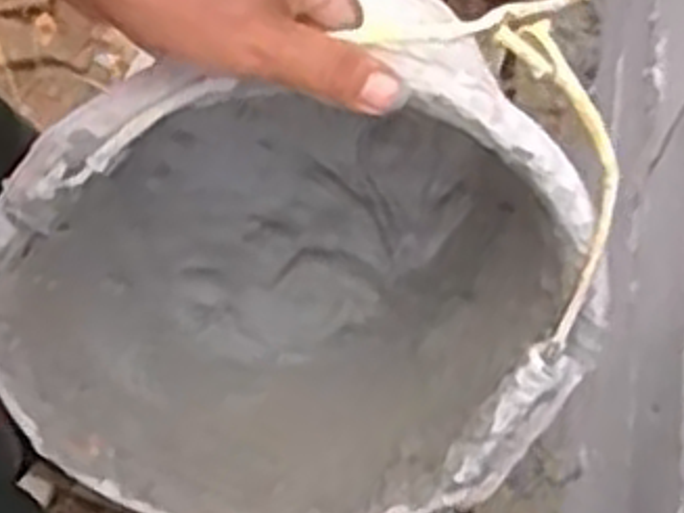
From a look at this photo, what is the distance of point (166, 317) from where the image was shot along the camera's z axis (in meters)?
0.697

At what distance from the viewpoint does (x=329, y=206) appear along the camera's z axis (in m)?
0.723

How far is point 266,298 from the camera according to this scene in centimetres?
71.8

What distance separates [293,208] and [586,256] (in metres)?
0.221

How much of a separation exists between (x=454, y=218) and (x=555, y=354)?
176 millimetres

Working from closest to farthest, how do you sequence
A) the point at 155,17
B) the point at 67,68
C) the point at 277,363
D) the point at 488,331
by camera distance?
the point at 155,17
the point at 488,331
the point at 277,363
the point at 67,68

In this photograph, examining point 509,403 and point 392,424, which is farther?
point 392,424

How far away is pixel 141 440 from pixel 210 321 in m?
0.077

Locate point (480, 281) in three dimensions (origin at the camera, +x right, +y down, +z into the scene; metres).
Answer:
(0.070, 0.013, 0.671)

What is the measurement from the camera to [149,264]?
0.703 m

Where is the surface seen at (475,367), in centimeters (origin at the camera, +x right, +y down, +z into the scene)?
(6.5, 5.3, 63.7)

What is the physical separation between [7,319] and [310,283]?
0.190 m

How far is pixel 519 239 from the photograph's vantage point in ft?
2.129

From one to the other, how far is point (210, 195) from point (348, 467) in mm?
164

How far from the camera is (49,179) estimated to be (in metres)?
0.526

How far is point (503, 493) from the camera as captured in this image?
4.093ft

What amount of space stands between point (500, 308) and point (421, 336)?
0.067m

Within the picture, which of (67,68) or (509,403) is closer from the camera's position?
(509,403)

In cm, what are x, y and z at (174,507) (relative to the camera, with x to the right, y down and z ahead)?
(-8.4, 12.6, 67.1)

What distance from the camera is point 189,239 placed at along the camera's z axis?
2.333ft

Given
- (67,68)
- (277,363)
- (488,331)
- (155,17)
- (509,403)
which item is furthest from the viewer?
(67,68)

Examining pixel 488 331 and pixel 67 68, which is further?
pixel 67 68

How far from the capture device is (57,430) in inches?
25.09
